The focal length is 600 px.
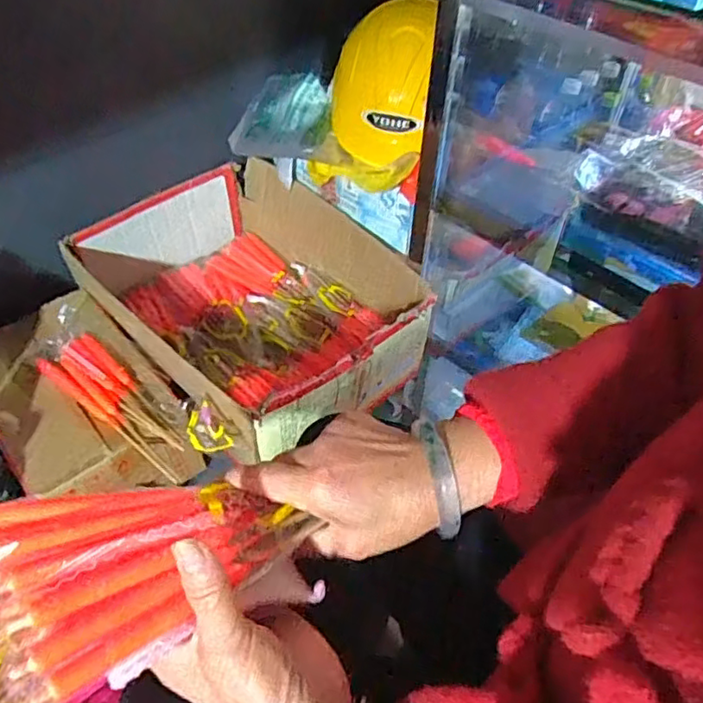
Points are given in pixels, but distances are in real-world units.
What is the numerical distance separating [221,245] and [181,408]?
383mm

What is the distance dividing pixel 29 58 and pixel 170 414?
0.474 m

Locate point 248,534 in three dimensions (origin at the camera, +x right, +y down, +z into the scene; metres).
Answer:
(-0.057, 0.101, 0.333)

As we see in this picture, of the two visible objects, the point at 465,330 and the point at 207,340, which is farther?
the point at 465,330

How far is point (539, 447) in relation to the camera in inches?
13.48

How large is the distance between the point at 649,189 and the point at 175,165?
0.645m

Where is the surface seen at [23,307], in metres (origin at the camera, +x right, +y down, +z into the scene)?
(-0.531, -0.071, 0.978)

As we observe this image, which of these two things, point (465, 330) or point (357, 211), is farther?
point (465, 330)

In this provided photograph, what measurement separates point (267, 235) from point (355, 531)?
0.721m

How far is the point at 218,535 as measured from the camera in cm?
32.6

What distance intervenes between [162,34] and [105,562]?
705mm

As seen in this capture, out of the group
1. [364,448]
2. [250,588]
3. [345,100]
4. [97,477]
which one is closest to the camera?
[250,588]

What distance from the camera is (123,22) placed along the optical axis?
74.7cm

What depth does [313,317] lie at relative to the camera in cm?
87.4

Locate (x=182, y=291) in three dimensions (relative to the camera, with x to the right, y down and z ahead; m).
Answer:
(-0.252, -0.090, 0.900)

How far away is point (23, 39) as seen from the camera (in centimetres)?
72.2

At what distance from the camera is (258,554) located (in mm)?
328

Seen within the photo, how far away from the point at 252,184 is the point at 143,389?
406mm

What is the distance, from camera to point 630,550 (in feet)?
0.675

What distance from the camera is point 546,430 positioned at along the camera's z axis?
13.54 inches

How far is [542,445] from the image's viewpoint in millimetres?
343

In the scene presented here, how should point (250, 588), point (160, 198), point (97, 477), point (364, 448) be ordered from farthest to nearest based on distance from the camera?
1. point (160, 198)
2. point (97, 477)
3. point (364, 448)
4. point (250, 588)

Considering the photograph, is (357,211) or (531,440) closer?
(531,440)
